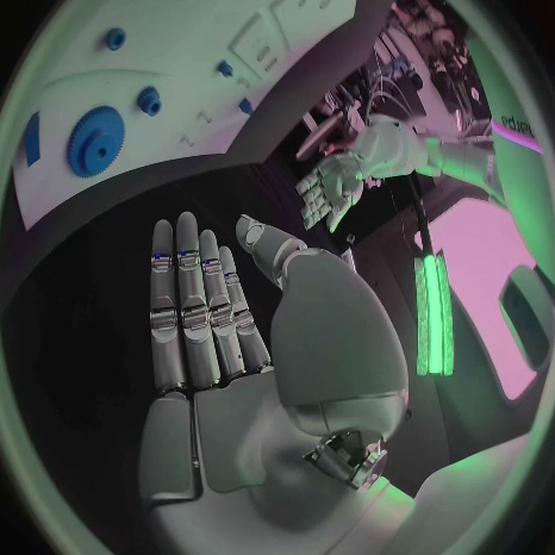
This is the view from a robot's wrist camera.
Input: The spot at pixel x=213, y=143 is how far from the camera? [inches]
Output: The depth is 10.8 in.
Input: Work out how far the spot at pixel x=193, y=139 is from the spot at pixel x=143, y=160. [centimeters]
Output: Around 9.4 cm, point to point.
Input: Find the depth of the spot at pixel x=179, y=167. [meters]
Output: Somewhere near 0.255 m.
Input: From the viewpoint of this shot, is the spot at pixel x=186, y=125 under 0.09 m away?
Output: no
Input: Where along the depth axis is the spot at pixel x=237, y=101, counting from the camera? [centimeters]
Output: It's 21.4 cm away.
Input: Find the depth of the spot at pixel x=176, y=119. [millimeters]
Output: I'd say 148 mm.
